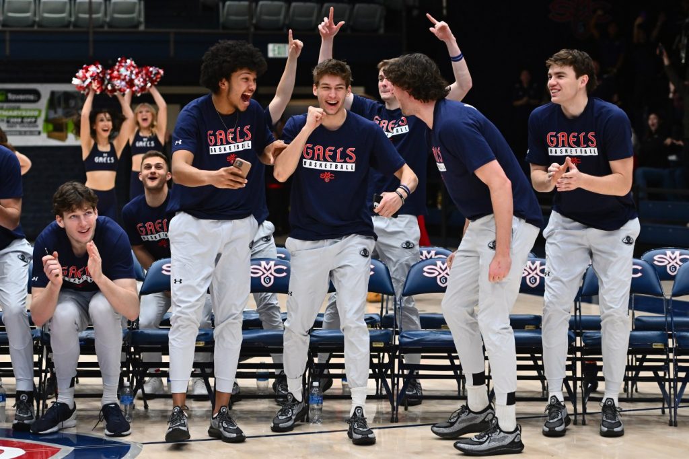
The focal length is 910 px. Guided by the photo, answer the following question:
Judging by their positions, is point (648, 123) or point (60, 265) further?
point (648, 123)

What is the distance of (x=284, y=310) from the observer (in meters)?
8.88

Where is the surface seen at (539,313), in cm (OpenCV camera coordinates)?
(183, 79, 847)

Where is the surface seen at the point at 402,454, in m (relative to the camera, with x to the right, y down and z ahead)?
(0.29, 1.11, 4.47)

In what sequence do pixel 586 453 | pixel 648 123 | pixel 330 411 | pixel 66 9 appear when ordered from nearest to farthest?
pixel 586 453
pixel 330 411
pixel 648 123
pixel 66 9

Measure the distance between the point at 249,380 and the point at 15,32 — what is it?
38.7ft

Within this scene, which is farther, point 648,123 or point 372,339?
point 648,123

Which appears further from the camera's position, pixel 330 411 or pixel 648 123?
pixel 648 123

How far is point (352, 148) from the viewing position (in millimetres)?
4953

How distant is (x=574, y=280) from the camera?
196 inches

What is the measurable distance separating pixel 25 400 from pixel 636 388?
381 cm

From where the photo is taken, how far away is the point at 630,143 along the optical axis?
4.91 metres

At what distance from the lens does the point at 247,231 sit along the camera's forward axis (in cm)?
490

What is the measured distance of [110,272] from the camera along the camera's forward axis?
492 cm

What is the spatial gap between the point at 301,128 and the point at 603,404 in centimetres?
224

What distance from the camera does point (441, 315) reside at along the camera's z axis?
6.07 metres

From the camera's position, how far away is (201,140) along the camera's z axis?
15.7 feet

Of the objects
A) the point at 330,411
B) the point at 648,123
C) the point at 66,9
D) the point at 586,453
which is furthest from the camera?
the point at 66,9

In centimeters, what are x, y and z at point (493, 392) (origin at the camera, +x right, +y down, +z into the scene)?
(89, 98, 543)

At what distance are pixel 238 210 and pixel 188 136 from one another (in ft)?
1.55

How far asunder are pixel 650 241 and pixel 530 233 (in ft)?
27.6

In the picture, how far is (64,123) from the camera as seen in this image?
56.1 feet

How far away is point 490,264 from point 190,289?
5.08ft
